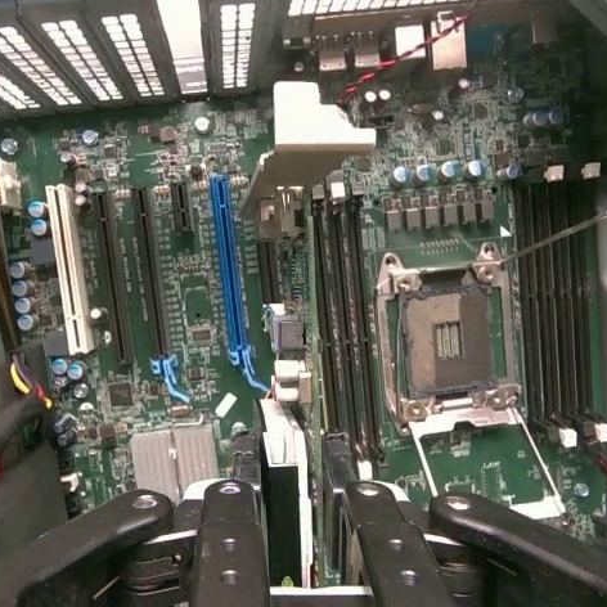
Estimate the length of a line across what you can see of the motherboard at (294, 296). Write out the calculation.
Actual size ~ 31.6 cm
Edge pixels: (18, 313), (594, 279)
Size in the image = sqrt((594 - 18)**2 + (313 - 279)**2) = 577 px
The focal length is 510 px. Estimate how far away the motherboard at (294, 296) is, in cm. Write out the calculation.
Distance from the camera = focal length * actual size / size in the image = 510 * 31.6 / 577 = 27.9 cm
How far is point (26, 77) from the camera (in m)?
0.210
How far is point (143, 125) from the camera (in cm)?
26.4
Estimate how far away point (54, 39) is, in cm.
17.8
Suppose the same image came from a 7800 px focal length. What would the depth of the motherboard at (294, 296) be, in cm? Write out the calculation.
Distance from the camera = focal length * actual size / size in the image = 7800 * 31.6 / 577 = 427.2 cm
